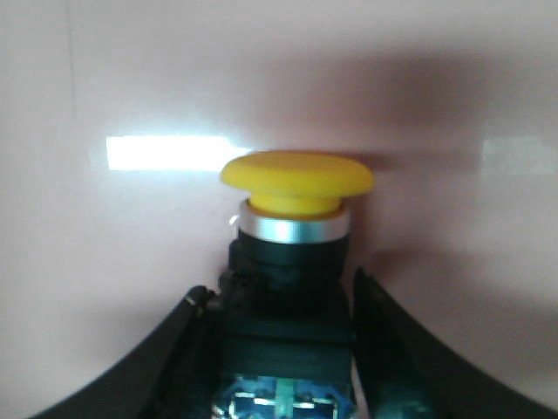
Depth estimate for point 547,343, please. I need it in inches.
5.2 inches
Find the depth of point 377,236. I need it in inches.
5.2 inches
dist point 547,343 to point 543,113 in inches?
2.8 inches
